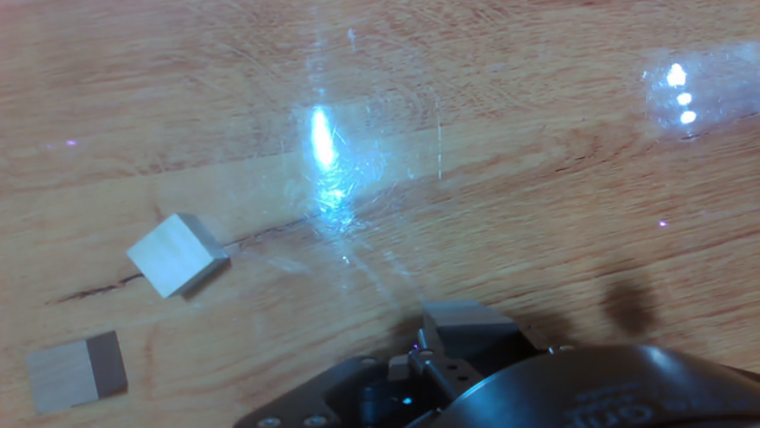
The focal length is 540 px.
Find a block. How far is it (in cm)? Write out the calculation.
Location: (178, 255)
Endpoints: (156, 228), (199, 281)
Span in pixels = √((199 − 156)² + (281 − 228)²) = 68 px
True span ≈ 3.2 cm
Depth = focal length × true span / span in pixels = 540 × 3.2 / 68 = 25.4 cm
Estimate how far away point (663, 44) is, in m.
0.30
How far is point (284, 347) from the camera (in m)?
0.29
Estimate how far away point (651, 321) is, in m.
0.30
